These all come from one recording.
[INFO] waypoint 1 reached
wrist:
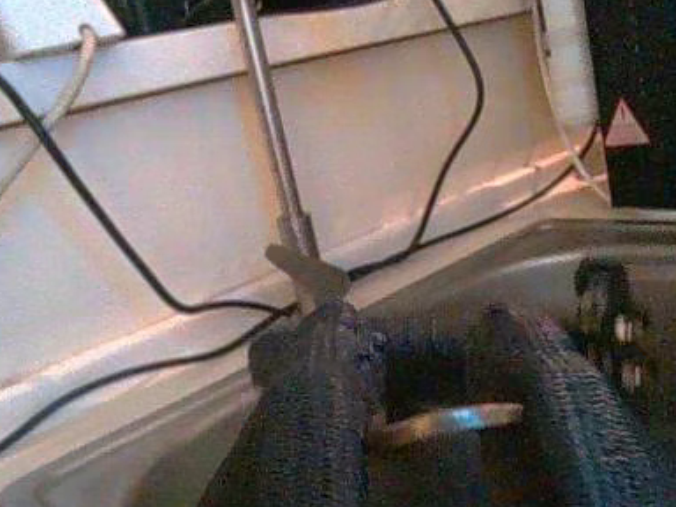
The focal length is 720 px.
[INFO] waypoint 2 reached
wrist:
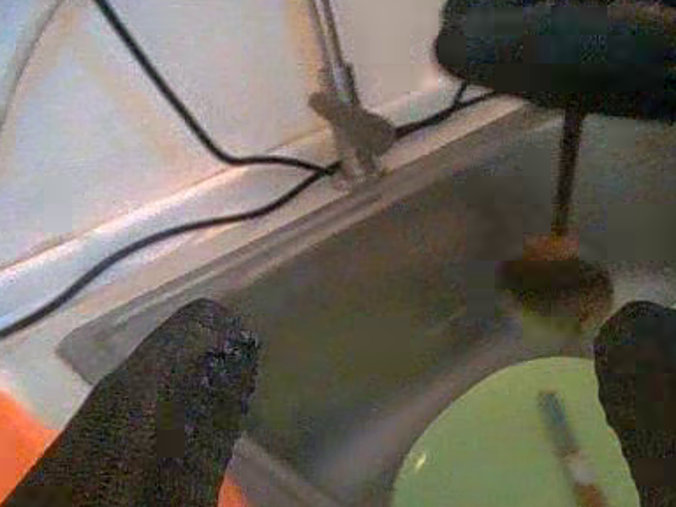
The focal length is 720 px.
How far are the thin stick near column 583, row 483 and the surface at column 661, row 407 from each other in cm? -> 38.5
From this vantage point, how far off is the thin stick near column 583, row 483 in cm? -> 42.9
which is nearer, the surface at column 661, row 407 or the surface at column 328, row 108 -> surface at column 661, row 407
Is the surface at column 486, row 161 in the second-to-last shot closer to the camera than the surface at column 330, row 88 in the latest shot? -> Nope
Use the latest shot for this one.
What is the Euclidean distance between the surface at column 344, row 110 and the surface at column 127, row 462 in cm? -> 45.1
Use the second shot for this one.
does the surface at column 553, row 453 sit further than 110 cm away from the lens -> Nope
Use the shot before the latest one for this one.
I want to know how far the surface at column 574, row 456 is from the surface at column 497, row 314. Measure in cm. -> 3.4
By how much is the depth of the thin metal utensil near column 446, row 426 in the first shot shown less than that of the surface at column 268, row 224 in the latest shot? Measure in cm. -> 45.5
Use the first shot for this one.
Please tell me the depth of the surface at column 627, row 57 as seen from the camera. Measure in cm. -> 61.9
